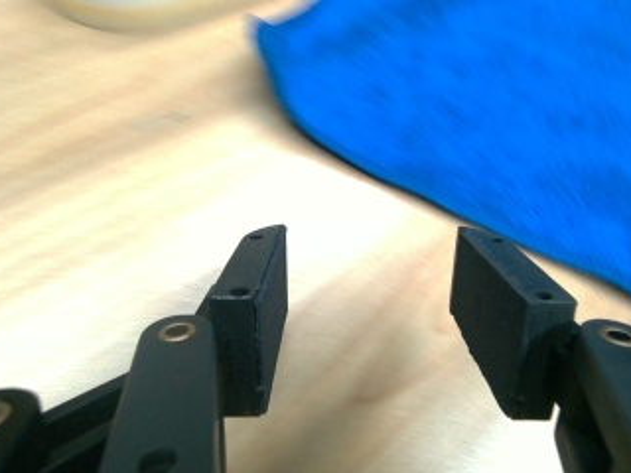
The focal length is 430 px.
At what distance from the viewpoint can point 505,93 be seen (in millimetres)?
191

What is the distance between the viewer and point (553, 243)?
0.16 meters

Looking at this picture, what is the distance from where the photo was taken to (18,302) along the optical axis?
0.12 metres

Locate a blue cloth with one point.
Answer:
(543, 119)

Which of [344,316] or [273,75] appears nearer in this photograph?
[344,316]

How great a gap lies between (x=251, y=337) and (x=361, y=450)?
0.212 ft

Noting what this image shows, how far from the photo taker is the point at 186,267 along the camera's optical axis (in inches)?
5.18

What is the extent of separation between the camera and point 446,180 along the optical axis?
0.16 meters

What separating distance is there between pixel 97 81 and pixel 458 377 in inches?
6.39

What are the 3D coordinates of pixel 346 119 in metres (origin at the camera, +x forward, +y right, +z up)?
(0.166, 0.012, 0.045)

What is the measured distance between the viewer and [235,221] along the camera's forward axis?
0.14m

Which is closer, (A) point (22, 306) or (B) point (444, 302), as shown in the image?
(A) point (22, 306)

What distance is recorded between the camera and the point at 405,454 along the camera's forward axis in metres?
0.12

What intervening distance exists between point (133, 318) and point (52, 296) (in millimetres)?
23

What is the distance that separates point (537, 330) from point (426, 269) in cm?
7.7

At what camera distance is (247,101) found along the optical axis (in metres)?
0.17

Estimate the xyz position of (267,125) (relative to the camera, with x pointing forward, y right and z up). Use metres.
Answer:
(0.164, -0.018, 0.042)
